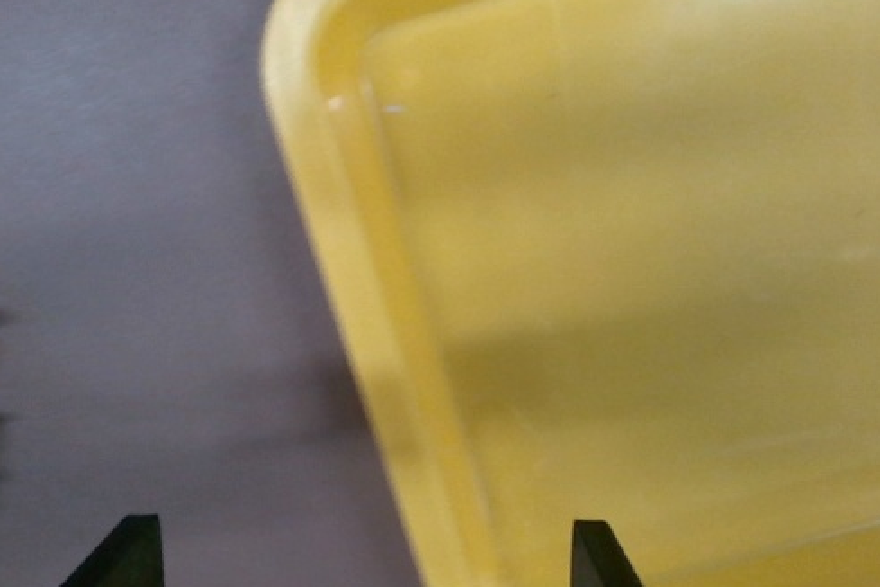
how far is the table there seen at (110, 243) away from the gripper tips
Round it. 0.13 m
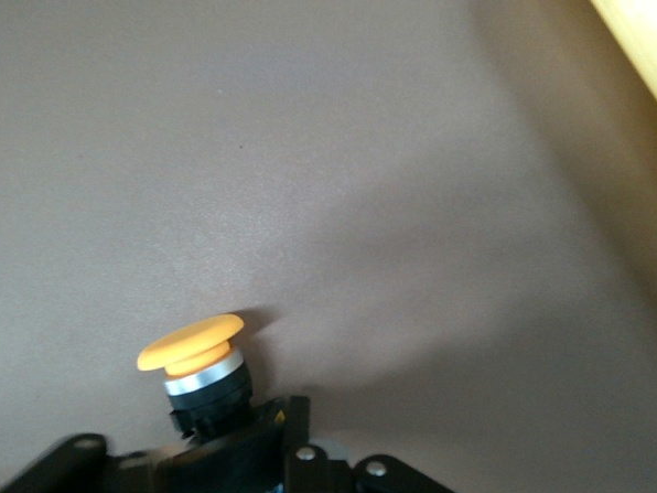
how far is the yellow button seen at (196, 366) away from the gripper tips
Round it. 0.04 m
